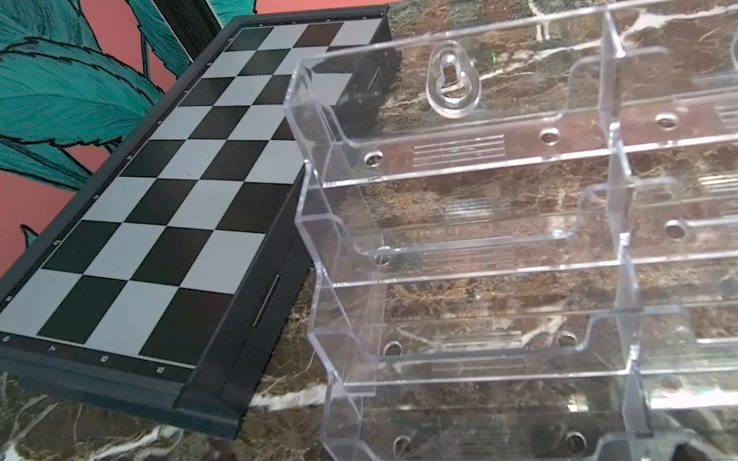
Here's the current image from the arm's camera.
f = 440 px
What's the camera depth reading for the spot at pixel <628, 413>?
140 millimeters
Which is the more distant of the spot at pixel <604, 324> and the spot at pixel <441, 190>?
the spot at pixel <441, 190>
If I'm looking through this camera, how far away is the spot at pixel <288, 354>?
204 millimeters
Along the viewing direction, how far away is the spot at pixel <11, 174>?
322 millimeters
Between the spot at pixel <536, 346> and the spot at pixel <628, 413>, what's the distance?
39 millimeters
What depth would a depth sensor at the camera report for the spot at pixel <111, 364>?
183 millimeters
